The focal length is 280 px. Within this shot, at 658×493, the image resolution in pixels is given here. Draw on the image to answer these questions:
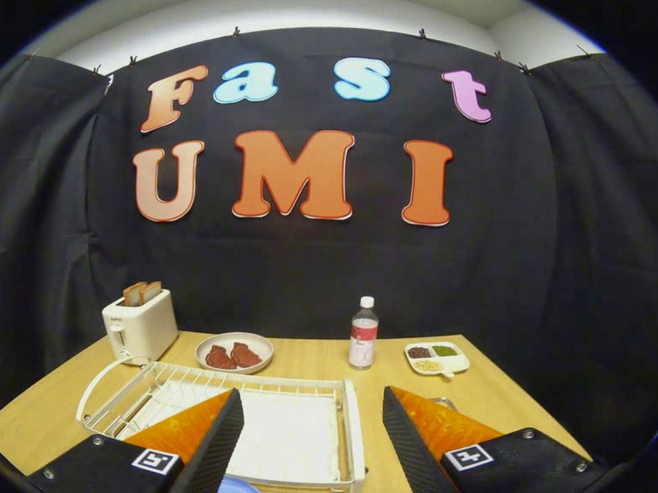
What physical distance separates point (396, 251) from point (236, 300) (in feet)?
1.687

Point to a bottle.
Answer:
[363, 333]

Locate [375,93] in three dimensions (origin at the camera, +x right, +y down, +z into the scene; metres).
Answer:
(0.159, -0.572, 0.766)

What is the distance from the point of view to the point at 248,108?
0.762 m

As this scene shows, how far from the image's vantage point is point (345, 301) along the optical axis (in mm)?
816

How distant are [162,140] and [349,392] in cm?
98.1

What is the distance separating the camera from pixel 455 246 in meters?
0.812

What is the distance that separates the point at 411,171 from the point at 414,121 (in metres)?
0.198

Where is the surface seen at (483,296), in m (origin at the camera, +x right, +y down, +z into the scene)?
(0.523, 0.174, 0.824)

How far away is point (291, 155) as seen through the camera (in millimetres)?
776

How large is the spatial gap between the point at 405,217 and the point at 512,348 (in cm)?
69.3

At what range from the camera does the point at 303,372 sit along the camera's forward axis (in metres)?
0.571

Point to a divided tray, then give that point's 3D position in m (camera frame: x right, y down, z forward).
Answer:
(437, 358), at (0.277, 0.310, 0.608)

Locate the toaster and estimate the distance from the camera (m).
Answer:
[140,324], 0.485 m

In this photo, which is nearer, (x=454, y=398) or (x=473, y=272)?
(x=454, y=398)

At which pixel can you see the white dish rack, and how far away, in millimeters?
(302, 430), 361 millimeters

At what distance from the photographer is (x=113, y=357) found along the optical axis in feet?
1.644

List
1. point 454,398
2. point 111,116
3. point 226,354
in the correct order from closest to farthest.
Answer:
point 454,398
point 226,354
point 111,116

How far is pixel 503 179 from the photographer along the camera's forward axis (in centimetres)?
78.8

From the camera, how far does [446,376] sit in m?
0.534

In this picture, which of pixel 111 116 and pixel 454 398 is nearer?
pixel 454 398

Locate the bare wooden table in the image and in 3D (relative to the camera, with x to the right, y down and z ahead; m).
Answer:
[506,396], at (0.403, 0.354, 0.430)
